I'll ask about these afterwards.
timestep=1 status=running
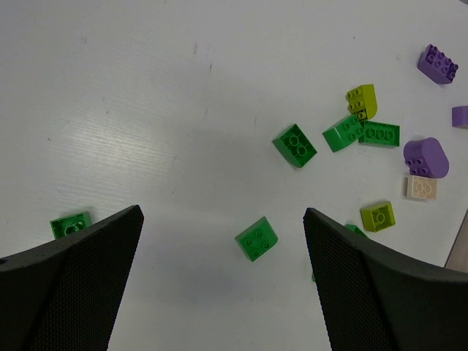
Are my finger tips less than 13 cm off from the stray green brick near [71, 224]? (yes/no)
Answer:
no
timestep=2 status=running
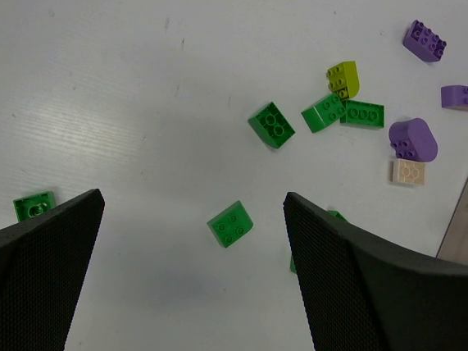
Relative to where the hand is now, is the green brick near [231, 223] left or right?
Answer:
right
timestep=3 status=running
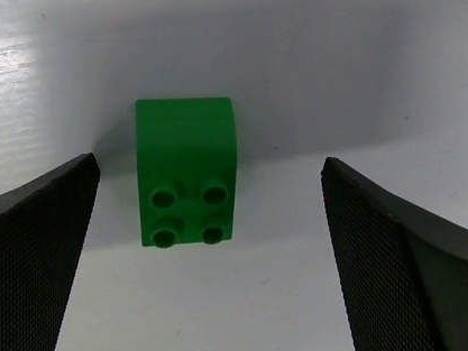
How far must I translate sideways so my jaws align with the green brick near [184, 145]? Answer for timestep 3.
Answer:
0.6 cm left
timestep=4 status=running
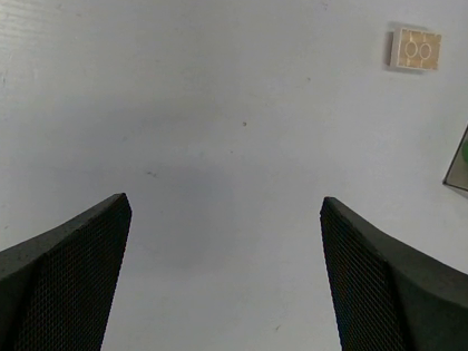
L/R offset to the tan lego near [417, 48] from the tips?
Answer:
14.8 cm right
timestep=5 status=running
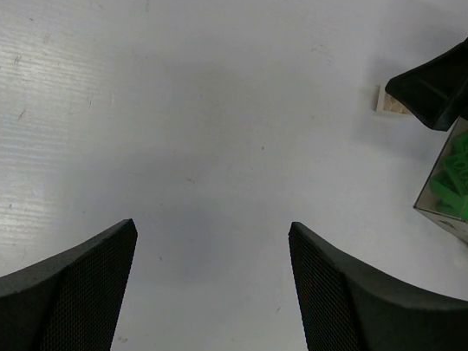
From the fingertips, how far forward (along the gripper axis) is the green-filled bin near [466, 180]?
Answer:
about 17.0 cm
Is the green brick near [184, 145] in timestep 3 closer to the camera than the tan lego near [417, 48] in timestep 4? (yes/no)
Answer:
yes
